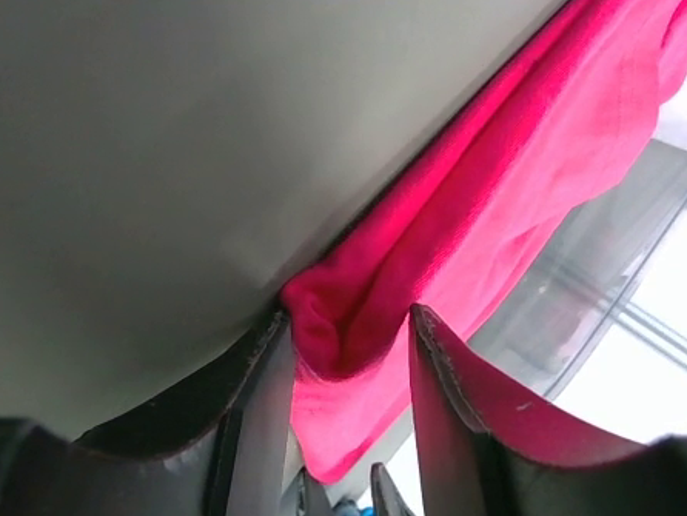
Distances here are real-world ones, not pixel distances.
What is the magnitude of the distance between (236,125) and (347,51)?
0.026 m

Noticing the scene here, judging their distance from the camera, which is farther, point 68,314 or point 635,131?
point 635,131

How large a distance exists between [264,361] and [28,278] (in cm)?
4.3

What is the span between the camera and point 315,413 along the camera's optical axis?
7.68 inches

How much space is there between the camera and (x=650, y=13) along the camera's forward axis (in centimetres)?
21.2

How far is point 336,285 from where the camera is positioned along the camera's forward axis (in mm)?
146

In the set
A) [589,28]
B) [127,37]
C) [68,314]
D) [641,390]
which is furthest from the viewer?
[641,390]

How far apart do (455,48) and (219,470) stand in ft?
0.345

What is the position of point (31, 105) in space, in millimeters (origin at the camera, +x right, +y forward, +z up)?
(-32, 61, 16)

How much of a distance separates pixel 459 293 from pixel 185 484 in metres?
0.182

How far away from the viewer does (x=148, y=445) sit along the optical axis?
0.219 feet

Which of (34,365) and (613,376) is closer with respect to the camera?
(34,365)

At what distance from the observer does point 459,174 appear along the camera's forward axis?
15.9 cm

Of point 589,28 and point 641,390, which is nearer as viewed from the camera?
point 589,28

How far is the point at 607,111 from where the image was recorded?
0.249m

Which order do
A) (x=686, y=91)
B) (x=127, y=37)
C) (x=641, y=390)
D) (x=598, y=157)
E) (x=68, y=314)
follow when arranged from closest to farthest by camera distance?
(x=127, y=37) < (x=68, y=314) < (x=598, y=157) < (x=686, y=91) < (x=641, y=390)

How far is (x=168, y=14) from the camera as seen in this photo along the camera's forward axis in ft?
0.222

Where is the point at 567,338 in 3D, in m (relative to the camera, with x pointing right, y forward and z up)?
(0.325, 0.875, -0.116)

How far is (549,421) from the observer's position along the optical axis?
8.1cm

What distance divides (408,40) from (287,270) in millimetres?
56

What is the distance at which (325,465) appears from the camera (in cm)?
26.5

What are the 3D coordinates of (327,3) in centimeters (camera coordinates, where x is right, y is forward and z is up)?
(-0.2, 8.9, 3.8)

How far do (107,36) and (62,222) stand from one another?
2.4 centimetres
